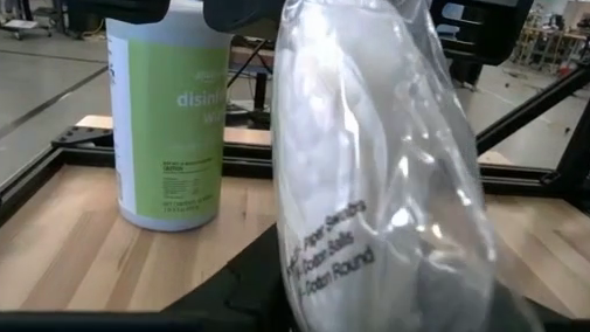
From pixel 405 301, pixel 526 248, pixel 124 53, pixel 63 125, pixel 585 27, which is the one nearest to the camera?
pixel 405 301

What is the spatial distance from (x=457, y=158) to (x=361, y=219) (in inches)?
0.90

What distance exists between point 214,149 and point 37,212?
0.647 ft

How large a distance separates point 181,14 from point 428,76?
11.20 inches

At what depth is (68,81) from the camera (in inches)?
143.46

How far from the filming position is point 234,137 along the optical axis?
2.083 ft

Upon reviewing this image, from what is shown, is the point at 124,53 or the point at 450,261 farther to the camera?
the point at 124,53

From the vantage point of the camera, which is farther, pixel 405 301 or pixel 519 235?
pixel 519 235

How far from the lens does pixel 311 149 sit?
0.074 metres

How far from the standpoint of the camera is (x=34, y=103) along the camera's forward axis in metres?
3.059

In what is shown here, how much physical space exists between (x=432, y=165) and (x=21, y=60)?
507.0 centimetres

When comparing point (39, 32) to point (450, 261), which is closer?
point (450, 261)

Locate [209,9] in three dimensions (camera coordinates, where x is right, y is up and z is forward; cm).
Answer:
(-3.1, 5.8, 14.1)

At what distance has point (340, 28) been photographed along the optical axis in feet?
0.258

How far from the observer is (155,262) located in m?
0.348

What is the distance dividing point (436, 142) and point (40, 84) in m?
4.202

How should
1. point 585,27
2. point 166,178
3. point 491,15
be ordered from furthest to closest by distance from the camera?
point 585,27
point 166,178
point 491,15

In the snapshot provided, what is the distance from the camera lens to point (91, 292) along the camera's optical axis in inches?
12.00

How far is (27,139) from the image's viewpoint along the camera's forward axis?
8.182 feet

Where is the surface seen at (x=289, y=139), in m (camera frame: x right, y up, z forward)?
(-0.001, 0.005, 0.077)

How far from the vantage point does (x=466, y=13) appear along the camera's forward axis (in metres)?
0.165

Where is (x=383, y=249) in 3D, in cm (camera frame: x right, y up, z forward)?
(1.5, -1.5, 6.5)

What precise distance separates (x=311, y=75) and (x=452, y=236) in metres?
0.041
